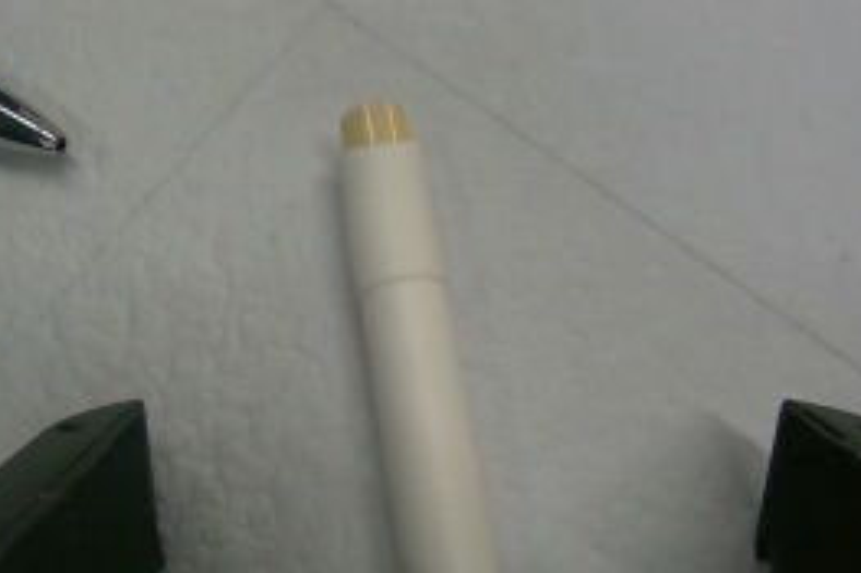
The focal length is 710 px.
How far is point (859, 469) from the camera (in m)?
0.07
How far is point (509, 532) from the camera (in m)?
0.10
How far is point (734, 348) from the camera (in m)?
0.11
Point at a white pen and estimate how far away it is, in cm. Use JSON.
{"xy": [427, 443], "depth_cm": 9.7}
